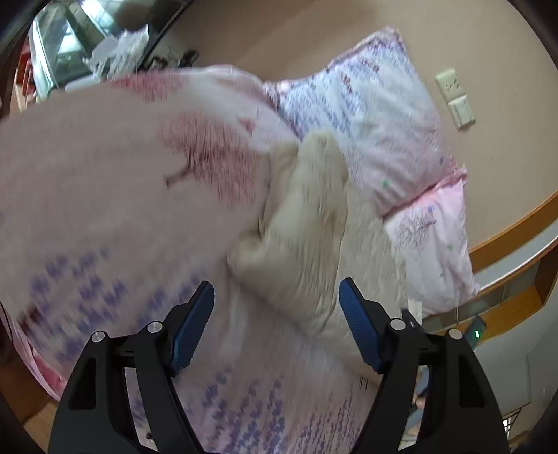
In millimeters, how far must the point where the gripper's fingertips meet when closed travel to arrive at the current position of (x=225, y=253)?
53

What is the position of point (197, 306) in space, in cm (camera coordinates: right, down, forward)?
(-3.5, 3.4, 8.6)

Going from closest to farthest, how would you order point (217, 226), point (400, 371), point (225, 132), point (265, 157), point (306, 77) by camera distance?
point (400, 371) < point (217, 226) < point (225, 132) < point (265, 157) < point (306, 77)

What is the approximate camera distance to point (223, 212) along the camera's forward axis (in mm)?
181

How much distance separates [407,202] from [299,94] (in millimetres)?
408

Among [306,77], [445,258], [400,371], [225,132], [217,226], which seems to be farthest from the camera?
[445,258]

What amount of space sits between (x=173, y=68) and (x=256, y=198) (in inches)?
20.91

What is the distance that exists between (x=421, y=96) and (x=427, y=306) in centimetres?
68.4

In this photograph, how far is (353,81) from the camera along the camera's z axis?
1.244ft

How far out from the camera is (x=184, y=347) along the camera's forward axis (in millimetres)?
67

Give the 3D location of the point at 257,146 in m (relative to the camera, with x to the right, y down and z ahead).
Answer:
(-0.028, -0.116, 0.288)

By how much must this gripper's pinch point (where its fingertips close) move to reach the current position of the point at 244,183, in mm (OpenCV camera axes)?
(-35, -83, 94)

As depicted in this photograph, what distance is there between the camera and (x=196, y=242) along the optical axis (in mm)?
146

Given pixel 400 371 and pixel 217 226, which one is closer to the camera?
pixel 400 371

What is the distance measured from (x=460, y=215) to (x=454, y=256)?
12.8 centimetres

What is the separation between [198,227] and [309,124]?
0.37 metres

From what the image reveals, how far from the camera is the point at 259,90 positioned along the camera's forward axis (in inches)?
15.29

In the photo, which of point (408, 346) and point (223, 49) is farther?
point (223, 49)

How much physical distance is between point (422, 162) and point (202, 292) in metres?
0.57

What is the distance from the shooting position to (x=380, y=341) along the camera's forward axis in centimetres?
6.3

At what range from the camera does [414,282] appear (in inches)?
22.78

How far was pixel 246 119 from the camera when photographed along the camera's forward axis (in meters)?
0.30

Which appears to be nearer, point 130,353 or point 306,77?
point 130,353

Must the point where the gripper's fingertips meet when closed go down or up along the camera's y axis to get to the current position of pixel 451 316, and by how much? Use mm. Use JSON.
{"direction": "down", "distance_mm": 710}

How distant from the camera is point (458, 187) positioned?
0.44 m

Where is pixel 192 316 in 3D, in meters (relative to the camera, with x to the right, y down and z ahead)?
(-0.036, 0.037, 0.079)

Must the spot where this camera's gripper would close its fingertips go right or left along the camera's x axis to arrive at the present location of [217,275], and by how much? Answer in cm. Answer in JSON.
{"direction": "left", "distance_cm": 4.3}
